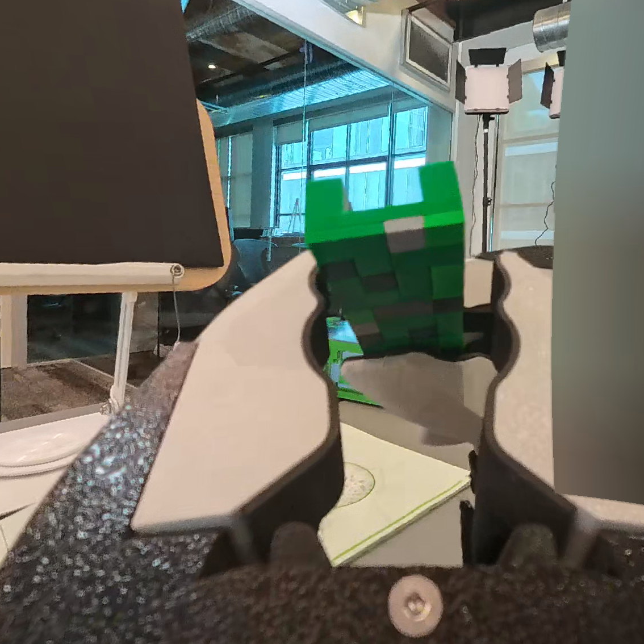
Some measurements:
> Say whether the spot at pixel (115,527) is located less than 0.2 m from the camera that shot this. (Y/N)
Y
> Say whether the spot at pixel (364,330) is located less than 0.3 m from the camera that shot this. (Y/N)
Y
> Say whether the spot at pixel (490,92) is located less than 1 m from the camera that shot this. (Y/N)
N
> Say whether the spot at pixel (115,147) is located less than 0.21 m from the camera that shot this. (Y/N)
N
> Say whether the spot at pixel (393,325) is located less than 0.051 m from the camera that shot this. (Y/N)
N
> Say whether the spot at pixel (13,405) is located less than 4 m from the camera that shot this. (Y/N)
Y
